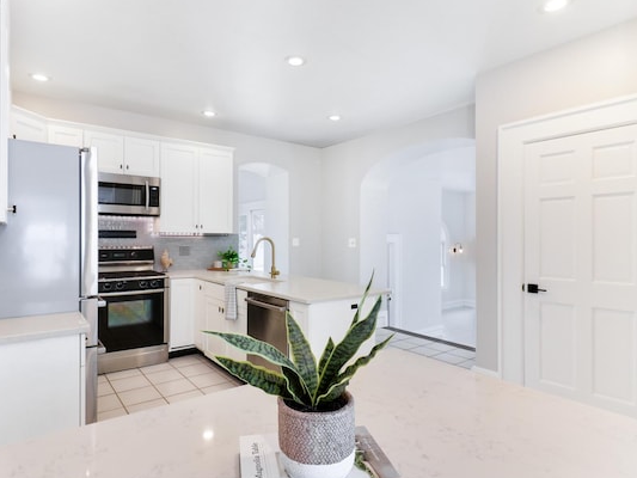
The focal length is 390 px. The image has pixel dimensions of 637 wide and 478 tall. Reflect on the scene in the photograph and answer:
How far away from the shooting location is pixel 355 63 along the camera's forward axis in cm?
309

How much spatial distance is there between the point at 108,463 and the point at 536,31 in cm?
324

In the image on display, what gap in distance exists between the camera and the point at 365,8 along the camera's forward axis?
2.38 meters

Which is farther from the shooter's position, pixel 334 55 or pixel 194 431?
pixel 334 55

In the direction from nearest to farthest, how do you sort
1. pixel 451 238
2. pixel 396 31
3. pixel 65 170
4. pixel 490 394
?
1. pixel 490 394
2. pixel 65 170
3. pixel 396 31
4. pixel 451 238

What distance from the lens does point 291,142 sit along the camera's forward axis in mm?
5485

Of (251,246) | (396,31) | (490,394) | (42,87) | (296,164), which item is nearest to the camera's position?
(490,394)

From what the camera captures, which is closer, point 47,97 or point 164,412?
point 164,412

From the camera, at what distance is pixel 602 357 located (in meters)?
2.69

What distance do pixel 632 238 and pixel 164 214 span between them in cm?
396

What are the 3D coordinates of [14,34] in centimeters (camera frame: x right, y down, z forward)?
(-203, -137, 248)

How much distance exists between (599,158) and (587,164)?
7cm

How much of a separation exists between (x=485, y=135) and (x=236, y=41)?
211cm

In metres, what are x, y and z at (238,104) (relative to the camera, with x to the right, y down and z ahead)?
(-0.82, -1.37, 3.92)

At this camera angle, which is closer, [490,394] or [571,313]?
[490,394]

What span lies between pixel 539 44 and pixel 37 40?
11.5 feet

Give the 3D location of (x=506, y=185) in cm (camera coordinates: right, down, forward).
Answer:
(146, -42, 315)

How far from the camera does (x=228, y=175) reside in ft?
15.0

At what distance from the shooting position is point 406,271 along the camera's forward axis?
21.5 ft

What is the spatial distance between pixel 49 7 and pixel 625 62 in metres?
3.58

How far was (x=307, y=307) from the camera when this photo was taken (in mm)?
2625

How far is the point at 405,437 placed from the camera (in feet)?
2.76

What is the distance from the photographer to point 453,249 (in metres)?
10.7
